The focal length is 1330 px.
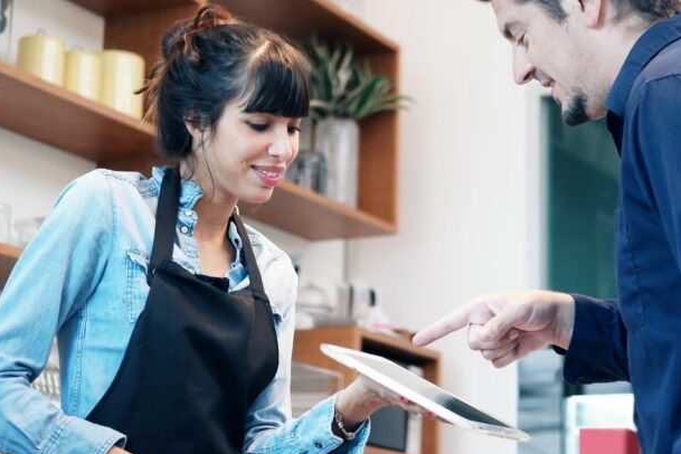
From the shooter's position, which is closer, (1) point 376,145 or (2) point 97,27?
(2) point 97,27

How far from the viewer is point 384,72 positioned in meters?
4.79

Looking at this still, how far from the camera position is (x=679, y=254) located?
49.2 inches

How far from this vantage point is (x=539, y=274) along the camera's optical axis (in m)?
4.57

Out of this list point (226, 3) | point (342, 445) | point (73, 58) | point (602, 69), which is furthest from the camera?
point (226, 3)

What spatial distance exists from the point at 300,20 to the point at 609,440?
1.82 metres

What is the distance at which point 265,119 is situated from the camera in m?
2.18

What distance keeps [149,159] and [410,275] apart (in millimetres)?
1486

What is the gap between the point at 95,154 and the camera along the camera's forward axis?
370cm

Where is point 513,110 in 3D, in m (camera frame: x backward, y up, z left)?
(-4.71, 0.42, -0.62)

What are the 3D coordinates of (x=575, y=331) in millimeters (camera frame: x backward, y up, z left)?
(-1767, -140, -314)

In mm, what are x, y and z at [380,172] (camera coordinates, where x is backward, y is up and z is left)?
(-4717, 193, -143)

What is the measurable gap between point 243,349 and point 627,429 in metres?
1.85

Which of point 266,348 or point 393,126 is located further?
point 393,126

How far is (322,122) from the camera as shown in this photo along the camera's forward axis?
4577 mm

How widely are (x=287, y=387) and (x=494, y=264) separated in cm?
253

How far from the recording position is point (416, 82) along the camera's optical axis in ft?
16.2

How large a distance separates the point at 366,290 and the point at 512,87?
0.93 meters

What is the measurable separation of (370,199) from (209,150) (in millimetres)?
2578

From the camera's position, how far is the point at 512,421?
4.55m

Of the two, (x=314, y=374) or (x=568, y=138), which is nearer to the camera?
(x=314, y=374)

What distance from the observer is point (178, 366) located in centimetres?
195

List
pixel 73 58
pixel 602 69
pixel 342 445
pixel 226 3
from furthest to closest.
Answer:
1. pixel 226 3
2. pixel 73 58
3. pixel 342 445
4. pixel 602 69
